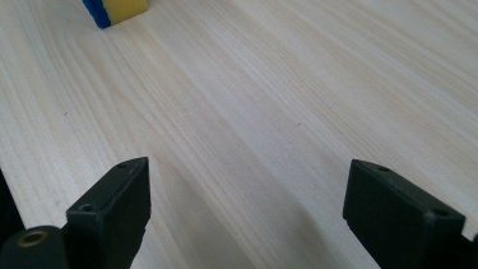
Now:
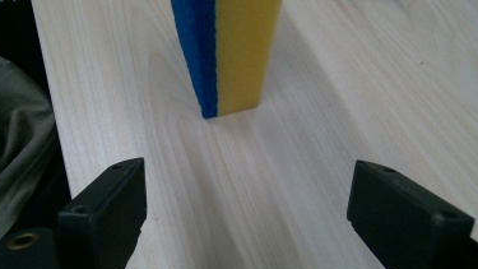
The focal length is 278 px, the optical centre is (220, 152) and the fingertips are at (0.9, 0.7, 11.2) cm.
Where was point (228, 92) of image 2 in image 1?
out of view
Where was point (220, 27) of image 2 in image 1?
out of view
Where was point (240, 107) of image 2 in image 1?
[132, 13]
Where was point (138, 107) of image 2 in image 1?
[37, 35]
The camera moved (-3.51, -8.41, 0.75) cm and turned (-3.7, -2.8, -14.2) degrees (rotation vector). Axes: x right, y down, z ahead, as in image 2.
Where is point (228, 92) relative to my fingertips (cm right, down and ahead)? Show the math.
In image 1: out of view, so can't triangulate
Estimated depth ~ 14.3 cm
Right of the camera = (x - centre x) * depth / focal length = (228 - 220) * 14.3 / 278 = 0.4 cm
Down from the camera = (y - centre y) * depth / focal length = (92 - 152) * 14.3 / 278 = -3.1 cm
From the fingertips = (right, down, depth) - fingertips = (0.4, -3.1, 14.3) - (0.9, 0.7, 11.2) = (-0.5, -3.8, 3.1) cm
Between the fingers? no
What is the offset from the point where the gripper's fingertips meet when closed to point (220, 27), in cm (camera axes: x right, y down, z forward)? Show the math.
In image 1: out of view, so can't triangulate
Estimated depth ~ 10.2 cm
Right of the camera = (x - centre x) * depth / focal length = (220 - 220) * 10.2 / 278 = 0.0 cm
Down from the camera = (y - centre y) * depth / focal length = (27 - 152) * 10.2 / 278 = -4.6 cm
From the fingertips = (right, down, depth) - fingertips = (0.0, -4.6, 10.2) - (0.9, 0.7, 11.2) = (-0.9, -5.3, -1.0) cm
Between the fingers? no
